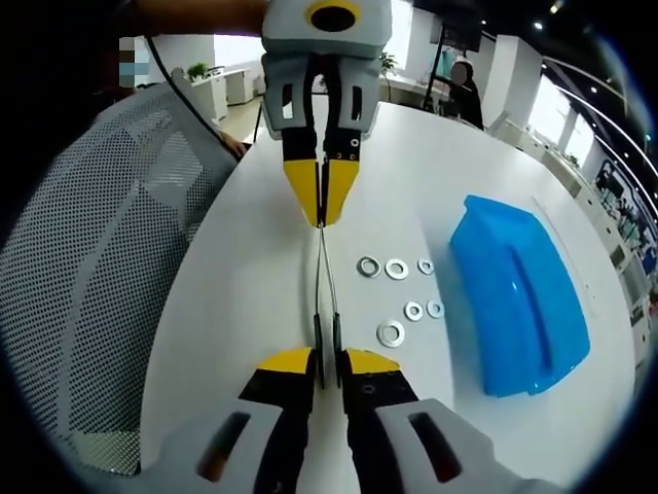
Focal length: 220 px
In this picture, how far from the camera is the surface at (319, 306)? 15 cm
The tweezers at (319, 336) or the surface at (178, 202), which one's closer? the tweezers at (319, 336)
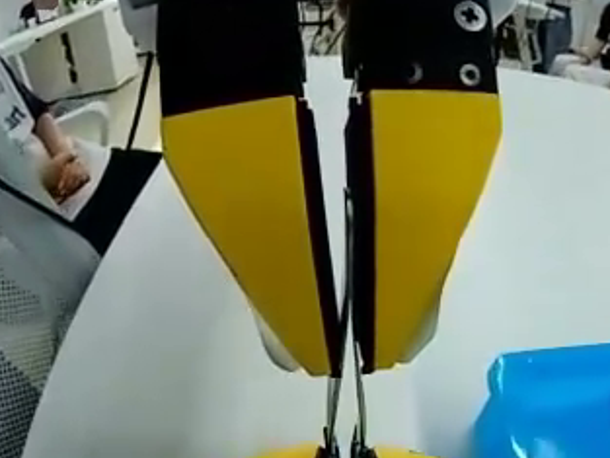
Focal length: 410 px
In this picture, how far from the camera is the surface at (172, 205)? 34 cm
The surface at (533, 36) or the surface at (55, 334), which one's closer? the surface at (55, 334)
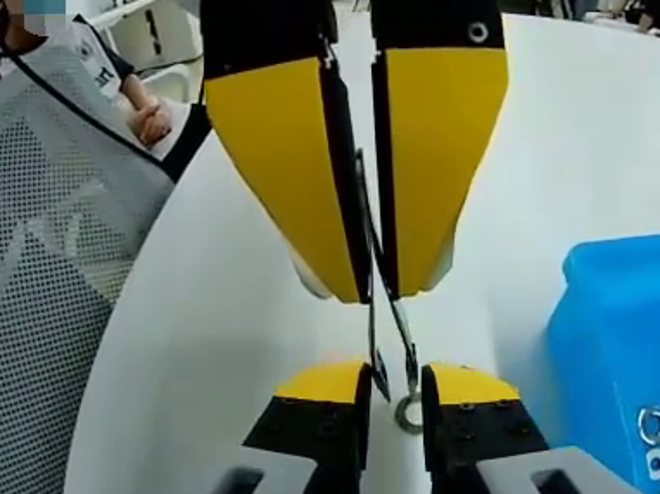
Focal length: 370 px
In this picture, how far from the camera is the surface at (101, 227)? 23 cm
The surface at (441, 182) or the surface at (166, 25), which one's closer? the surface at (441, 182)
